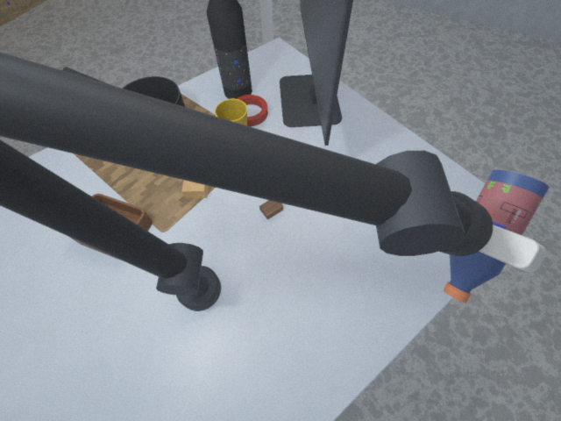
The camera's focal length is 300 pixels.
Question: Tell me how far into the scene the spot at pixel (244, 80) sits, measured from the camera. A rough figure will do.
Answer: approximately 851 mm

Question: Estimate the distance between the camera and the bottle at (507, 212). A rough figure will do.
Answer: approximately 352 mm

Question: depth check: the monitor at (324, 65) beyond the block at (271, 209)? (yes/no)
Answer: no

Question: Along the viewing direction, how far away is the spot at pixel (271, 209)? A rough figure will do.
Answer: approximately 687 mm

